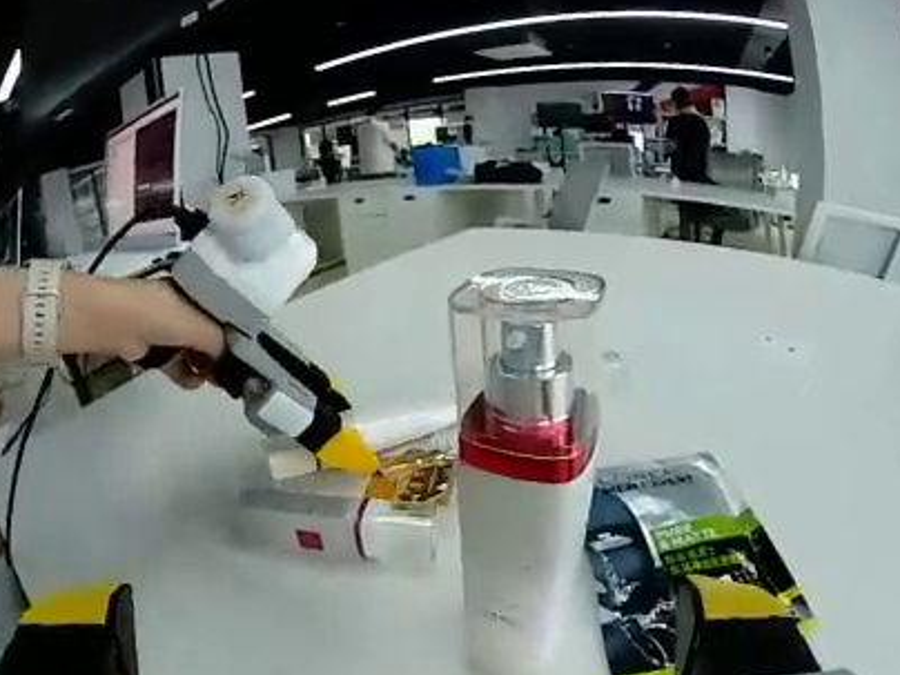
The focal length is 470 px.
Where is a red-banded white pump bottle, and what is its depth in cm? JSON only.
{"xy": [524, 335], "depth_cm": 11.3}
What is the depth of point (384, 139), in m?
4.430
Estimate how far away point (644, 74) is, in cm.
437.8
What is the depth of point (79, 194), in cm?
432.1
